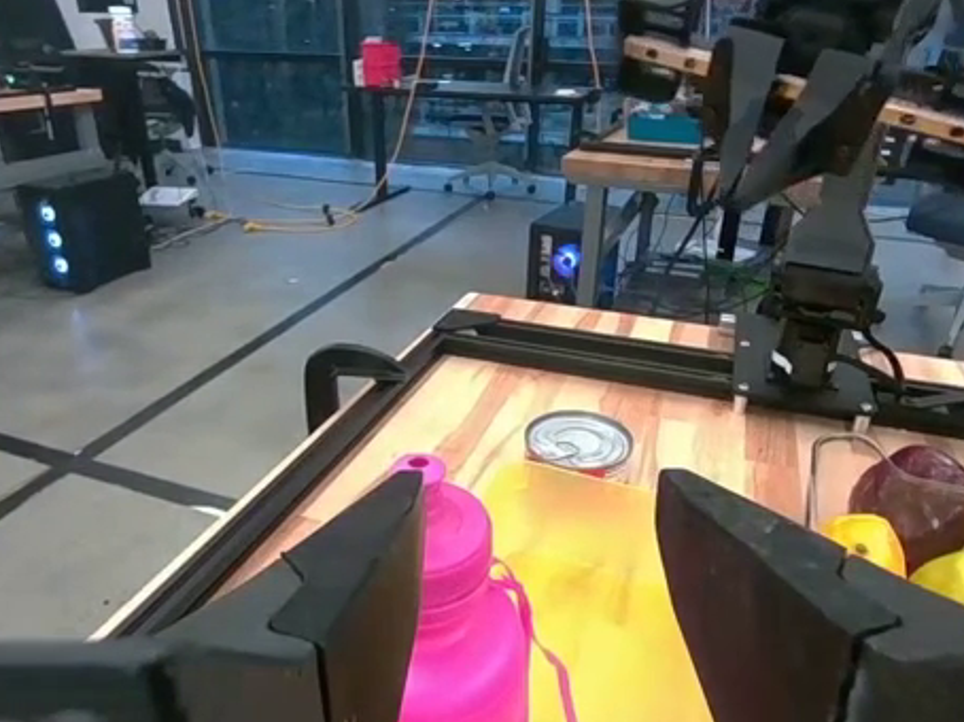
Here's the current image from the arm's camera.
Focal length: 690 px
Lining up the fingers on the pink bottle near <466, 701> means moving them 17 millimetres left and 115 millimetres down.
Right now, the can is 441 millimetres from the gripper tips.
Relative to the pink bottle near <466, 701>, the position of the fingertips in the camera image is higher.
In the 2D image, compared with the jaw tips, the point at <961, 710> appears lower.
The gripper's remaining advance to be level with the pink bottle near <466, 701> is 73 millimetres.
